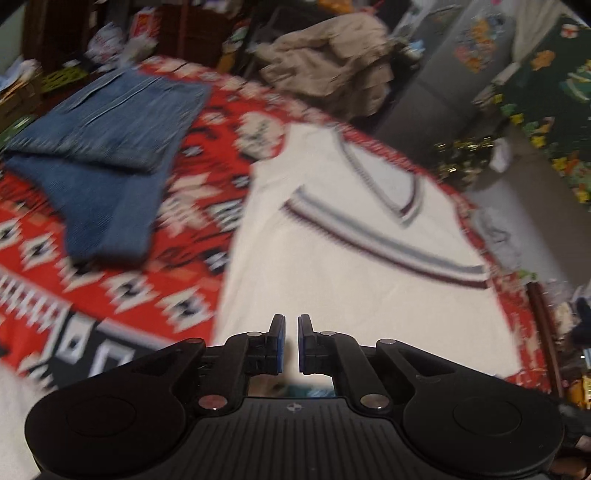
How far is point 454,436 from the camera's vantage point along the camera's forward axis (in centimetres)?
4.2

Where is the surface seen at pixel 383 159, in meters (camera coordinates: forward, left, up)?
(0.483, -0.171, 0.190)

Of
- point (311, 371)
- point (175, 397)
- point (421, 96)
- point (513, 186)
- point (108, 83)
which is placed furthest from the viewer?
point (421, 96)

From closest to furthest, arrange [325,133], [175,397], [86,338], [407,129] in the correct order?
[175,397]
[86,338]
[325,133]
[407,129]

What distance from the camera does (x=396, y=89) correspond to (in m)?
1.341

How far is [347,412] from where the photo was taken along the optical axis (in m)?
0.056

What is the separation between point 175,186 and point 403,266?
25.2 centimetres

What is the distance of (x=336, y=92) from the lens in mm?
930

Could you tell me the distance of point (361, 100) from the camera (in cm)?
107.0

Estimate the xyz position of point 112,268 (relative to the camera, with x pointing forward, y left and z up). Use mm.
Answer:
(165, 129, -7)

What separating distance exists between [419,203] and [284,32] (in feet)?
5.405

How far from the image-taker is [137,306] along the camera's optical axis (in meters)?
0.161

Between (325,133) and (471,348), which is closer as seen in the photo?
(471,348)

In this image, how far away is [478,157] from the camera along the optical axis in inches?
49.12

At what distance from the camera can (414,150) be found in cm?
160.3

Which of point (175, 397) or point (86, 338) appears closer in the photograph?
point (175, 397)

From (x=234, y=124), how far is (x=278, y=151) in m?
0.072

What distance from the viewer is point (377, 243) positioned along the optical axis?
0.296m

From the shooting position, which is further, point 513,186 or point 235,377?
point 513,186

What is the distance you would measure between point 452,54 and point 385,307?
165.6 centimetres

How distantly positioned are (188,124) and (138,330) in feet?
0.726

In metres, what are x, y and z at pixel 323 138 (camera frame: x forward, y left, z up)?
(0.397, -0.045, 0.187)

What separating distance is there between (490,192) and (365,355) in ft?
5.398
